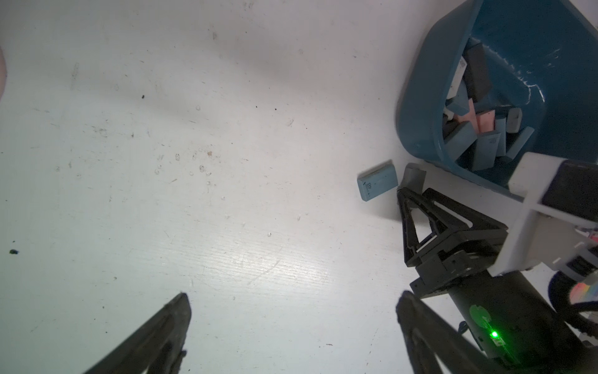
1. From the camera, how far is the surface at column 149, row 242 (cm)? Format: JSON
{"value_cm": 19.6}
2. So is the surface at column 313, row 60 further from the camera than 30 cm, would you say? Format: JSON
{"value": false}
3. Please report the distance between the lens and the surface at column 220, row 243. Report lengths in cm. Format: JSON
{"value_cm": 21.4}
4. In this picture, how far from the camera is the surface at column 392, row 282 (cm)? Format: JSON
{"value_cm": 28.4}
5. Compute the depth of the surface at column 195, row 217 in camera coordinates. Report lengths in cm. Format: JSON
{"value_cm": 20.3}
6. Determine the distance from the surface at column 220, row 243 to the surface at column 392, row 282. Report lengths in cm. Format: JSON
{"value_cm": 23.0}
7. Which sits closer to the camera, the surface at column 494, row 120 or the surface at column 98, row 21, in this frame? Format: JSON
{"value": "surface at column 98, row 21"}
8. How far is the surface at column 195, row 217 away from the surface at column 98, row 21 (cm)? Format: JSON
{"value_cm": 16.0}
